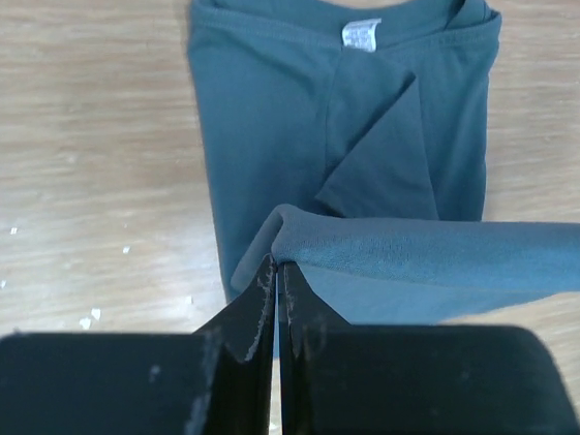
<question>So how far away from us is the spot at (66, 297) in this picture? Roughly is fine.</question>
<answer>Around 28 cm.</answer>
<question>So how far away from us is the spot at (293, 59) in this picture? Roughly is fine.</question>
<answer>Around 29 cm.</answer>
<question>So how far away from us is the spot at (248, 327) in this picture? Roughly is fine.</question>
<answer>Around 8 cm.</answer>
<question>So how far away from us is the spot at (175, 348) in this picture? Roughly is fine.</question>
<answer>Around 3 cm.</answer>
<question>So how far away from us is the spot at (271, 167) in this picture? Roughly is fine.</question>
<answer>Around 31 cm.</answer>
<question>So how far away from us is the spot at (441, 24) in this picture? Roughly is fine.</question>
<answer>Around 32 cm.</answer>
